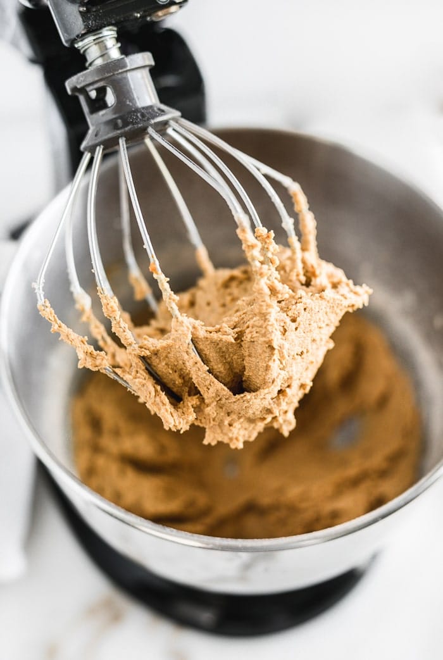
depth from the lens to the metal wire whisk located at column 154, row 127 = 0.348 m
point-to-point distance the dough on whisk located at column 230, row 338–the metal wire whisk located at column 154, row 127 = 0.087 m
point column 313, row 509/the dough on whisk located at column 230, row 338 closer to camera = The dough on whisk located at column 230, row 338
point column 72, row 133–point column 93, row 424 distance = 0.142 m
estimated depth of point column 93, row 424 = 0.433 m
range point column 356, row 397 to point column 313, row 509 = 0.067 m
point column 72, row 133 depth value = 0.438 m
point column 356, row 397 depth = 0.454 m
